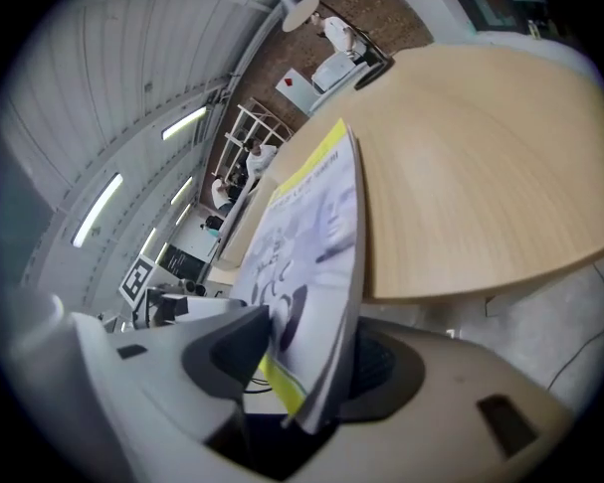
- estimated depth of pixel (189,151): 3.22 meters
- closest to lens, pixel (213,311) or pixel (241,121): pixel (213,311)
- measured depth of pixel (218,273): 0.46 meters
